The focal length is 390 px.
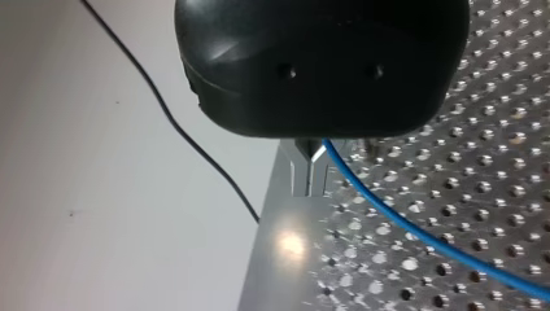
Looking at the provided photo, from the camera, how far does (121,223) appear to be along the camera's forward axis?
1168 mm

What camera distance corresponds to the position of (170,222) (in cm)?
112.7

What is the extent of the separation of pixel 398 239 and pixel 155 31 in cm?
135.0

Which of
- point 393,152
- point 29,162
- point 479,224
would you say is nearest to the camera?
point 479,224

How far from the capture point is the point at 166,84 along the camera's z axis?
50.67 inches

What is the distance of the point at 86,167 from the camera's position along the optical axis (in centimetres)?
128.1

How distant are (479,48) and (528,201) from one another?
12.6cm

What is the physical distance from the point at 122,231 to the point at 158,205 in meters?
0.129

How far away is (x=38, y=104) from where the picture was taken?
4.760ft

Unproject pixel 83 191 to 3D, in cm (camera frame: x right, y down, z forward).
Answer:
(-61.7, 7.4, 124.8)

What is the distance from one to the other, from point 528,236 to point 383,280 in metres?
0.095

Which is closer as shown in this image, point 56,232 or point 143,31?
point 56,232

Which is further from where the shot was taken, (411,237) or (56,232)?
(56,232)

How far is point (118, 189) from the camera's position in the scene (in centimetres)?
121.6

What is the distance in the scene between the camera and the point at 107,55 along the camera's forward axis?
57.08 inches

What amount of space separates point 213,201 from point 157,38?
65.7 centimetres

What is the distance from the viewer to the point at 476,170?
0.274m

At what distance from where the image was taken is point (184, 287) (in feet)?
3.417

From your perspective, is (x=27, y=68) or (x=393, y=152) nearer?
(x=393, y=152)

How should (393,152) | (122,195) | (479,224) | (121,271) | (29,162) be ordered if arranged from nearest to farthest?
(479,224)
(393,152)
(121,271)
(122,195)
(29,162)

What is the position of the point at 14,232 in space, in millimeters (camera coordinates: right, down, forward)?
(-841, 206, 1255)

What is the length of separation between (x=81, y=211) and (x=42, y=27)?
892mm

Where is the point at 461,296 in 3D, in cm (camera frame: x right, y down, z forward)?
(11.4, 8.0, 24.8)
